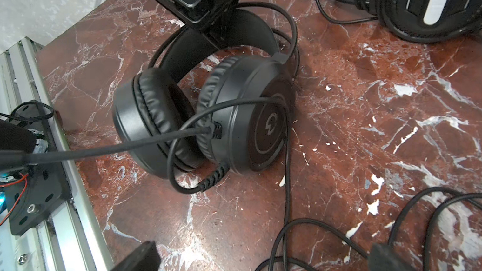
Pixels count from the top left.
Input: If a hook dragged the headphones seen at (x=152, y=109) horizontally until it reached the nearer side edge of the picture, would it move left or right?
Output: left
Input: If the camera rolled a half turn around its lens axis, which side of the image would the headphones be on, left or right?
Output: right
